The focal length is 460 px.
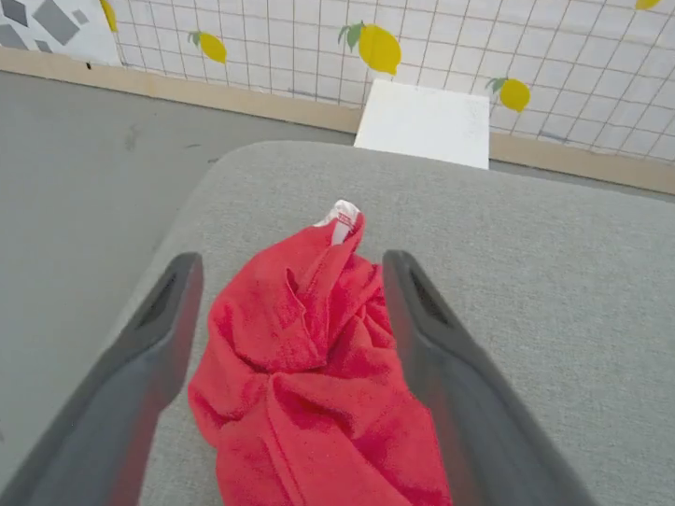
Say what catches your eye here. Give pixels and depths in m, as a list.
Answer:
- garment (315, 420): 0.202 m
- small white box (423, 122): 0.815 m

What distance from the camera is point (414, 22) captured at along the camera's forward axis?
2.579ft

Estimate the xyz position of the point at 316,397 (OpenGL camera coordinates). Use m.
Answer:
(-0.009, -0.063, -0.204)

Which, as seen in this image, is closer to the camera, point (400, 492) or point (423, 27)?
point (400, 492)

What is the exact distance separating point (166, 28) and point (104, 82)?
25.2cm

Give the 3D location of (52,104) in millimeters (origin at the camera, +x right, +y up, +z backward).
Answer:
(-674, 355, -987)

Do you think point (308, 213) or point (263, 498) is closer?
point (263, 498)

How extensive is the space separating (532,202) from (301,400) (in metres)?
0.29

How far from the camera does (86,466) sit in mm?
59

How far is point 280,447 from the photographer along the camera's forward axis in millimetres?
198

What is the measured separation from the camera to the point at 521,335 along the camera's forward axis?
31.9cm

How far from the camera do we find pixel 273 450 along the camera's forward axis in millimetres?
200

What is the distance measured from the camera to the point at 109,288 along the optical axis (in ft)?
2.35

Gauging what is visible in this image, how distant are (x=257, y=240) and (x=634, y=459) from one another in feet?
0.90

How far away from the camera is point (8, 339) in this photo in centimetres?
64.5

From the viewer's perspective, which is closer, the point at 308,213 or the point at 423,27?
the point at 308,213

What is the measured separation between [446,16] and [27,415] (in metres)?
0.89

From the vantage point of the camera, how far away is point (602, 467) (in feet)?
0.89
